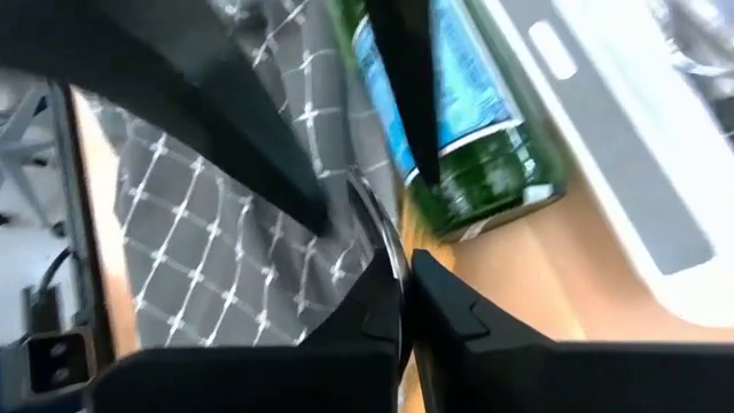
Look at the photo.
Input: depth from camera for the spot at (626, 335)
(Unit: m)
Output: 0.200 metres
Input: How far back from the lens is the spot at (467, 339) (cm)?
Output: 5.9 centimetres
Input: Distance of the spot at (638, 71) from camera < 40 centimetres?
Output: Yep
